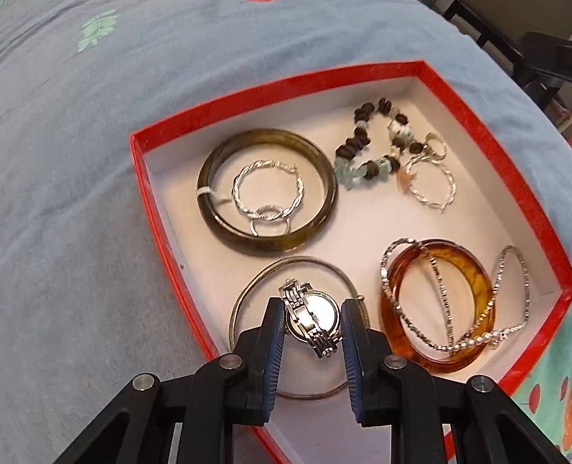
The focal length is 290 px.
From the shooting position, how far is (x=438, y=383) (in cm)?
6.3

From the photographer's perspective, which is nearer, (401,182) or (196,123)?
(196,123)

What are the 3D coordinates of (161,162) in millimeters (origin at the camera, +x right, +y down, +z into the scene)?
(-69, -38, 144)

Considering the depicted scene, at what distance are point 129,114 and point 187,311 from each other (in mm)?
150

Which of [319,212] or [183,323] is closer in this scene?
[183,323]

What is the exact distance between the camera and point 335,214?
15.7 centimetres

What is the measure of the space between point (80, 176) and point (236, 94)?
111 millimetres

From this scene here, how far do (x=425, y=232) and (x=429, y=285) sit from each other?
3.3cm

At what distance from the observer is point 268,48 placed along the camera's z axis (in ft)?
0.685

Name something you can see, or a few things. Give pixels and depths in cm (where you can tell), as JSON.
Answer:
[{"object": "amber bangle", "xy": [480, 274]}, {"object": "bead bracelet", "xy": [367, 148]}, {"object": "red box", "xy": [278, 94], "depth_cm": 15.1}, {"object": "thin silver bangle", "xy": [255, 283]}, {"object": "silver watch", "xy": [313, 319], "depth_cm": 12.8}, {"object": "olive bangle", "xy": [209, 174]}]

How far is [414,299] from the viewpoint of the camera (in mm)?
142

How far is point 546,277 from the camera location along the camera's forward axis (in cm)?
13.9

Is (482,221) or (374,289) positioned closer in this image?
(374,289)

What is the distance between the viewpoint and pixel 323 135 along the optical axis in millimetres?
175

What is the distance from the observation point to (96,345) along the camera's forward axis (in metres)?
0.114

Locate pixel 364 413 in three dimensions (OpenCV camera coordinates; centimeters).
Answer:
(1.9, 4.6, 6.0)

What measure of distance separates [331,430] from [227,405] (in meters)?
0.084

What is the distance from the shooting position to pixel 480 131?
0.507 feet
